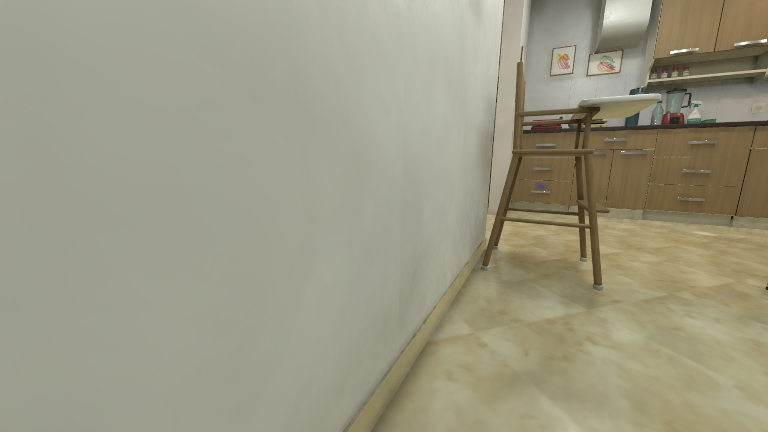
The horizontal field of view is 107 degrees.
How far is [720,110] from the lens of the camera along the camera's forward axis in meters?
2.789

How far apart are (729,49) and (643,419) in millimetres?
3694

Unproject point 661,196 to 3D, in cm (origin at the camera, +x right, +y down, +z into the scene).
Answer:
(256.7, -18.0, 264.4)

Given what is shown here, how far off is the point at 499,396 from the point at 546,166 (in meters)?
2.979

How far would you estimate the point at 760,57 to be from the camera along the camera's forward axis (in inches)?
102.17

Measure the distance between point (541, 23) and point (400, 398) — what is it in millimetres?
4220

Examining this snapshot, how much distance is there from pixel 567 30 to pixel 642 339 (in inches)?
145.98

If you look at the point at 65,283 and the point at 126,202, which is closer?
the point at 65,283

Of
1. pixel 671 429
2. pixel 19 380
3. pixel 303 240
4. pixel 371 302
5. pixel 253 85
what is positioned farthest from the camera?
pixel 671 429

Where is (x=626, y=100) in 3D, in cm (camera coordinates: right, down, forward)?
(87.4, -41.7, 103.1)

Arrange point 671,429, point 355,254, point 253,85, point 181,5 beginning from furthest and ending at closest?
point 671,429 → point 355,254 → point 253,85 → point 181,5

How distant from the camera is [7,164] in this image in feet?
0.462

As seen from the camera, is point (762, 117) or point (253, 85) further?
point (762, 117)

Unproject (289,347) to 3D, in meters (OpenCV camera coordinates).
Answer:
(-0.108, 0.151, 0.328)

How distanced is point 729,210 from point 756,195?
0.192m

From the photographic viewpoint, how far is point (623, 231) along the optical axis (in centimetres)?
224.3

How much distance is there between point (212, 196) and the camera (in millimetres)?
232

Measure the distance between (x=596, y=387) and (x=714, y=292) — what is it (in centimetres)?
99.4

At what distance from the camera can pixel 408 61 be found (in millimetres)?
537

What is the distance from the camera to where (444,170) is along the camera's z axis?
2.683 feet

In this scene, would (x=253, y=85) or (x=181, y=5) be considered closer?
(x=181, y=5)

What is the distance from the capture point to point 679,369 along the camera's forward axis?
70.3 cm

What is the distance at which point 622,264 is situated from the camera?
1.468m
